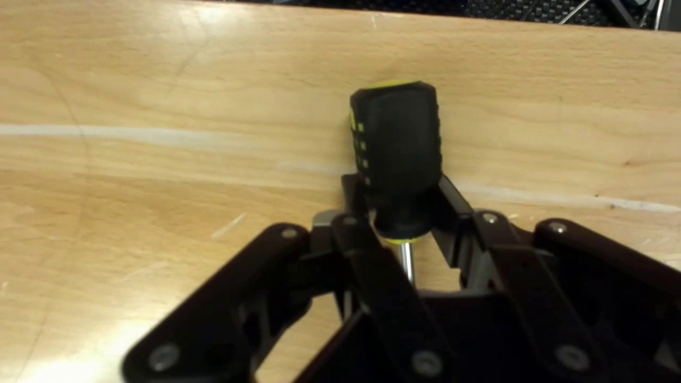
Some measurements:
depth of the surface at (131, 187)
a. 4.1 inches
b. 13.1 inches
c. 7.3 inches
c
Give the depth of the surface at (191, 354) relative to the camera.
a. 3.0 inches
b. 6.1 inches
a
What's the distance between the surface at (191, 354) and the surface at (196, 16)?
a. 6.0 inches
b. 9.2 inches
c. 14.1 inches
a
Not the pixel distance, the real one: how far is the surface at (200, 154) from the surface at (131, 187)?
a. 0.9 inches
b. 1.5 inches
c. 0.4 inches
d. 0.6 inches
b
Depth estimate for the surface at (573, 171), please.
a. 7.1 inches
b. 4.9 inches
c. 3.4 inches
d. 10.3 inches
a
